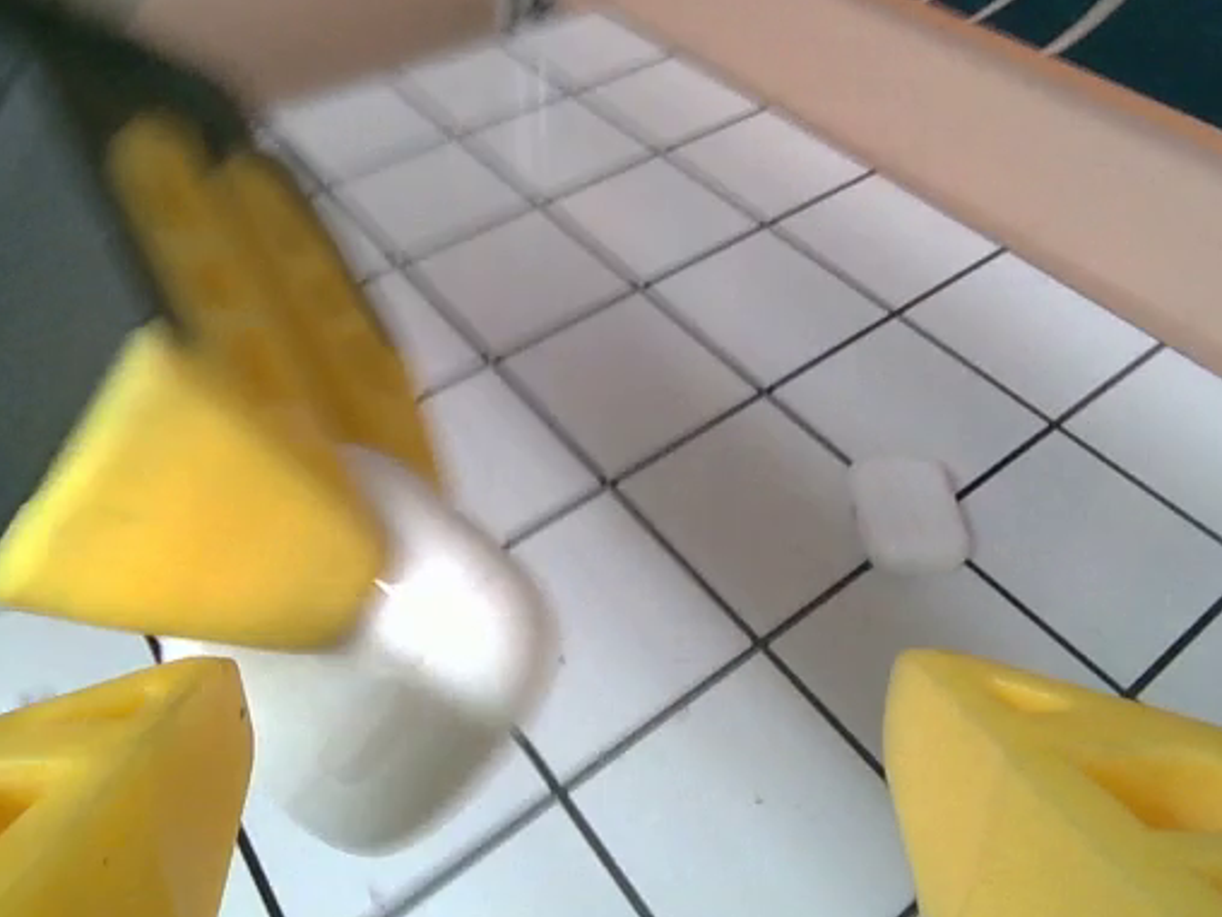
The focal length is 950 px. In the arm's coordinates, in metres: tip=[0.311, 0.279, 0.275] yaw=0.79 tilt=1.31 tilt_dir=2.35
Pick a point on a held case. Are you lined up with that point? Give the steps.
Held case: at (410, 696)
Spot straight below the gripper: below the picture
Error right in the picture ≈ -0.018 m
Error up in the picture ≈ 0.008 m
Picture right, in the arm's axes = (cos(yaw), sin(yaw)) = (cos(0.79), sin(0.79)) = (0.704, 0.710)
Picture up, in the arm's axes = (-sin(yaw), cos(yaw)) = (-0.710, 0.704)
Move = error right × picture right + error up × picture up = -0.018 × (0.704, 0.710) + 0.008 × (-0.710, 0.704) = (-0.018, -0.007) m
Goal = tip + move = (0.311, 0.279) + (-0.018, -0.007) = (0.293, 0.272) m
Distance to move = √((-0.018)² + (-0.007)²) = 0.019 m
Lined up (within 0.02 m)? 0.019 < 0.02, so yes
